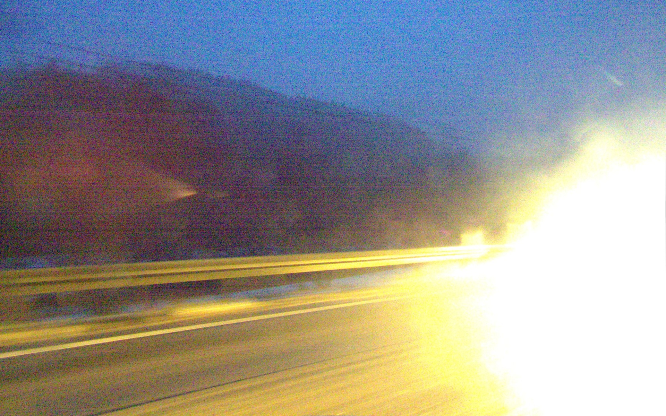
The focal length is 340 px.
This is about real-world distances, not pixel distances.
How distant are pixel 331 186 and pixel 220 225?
59.0 feet

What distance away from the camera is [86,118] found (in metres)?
21.8

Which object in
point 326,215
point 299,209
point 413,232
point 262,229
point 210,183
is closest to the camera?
point 210,183

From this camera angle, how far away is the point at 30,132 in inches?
850

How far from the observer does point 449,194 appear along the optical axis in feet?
200

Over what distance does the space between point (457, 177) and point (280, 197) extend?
36680 mm

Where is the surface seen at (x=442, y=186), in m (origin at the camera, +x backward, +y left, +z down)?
(-60.07, -18.88, -4.05)

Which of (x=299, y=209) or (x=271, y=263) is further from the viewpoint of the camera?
(x=299, y=209)

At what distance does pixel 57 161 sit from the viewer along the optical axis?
18316 mm

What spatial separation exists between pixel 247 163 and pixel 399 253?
111 ft

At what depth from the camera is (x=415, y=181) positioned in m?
59.0

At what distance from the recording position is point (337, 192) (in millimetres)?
46960

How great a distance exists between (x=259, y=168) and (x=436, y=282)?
58.3 metres

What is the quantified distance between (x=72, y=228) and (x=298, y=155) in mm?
21112

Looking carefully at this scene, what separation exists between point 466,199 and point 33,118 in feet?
184

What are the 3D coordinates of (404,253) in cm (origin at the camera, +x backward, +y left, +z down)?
(-711, -143, 86)

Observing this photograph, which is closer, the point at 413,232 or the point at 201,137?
the point at 201,137

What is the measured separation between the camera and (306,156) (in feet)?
124

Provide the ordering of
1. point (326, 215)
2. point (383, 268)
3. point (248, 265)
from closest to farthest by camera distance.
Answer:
1. point (248, 265)
2. point (383, 268)
3. point (326, 215)

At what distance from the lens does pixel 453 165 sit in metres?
63.0

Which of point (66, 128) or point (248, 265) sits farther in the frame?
point (66, 128)

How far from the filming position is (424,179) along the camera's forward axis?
5769cm

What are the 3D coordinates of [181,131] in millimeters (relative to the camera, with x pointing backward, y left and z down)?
(-21492, 9691, -4789)
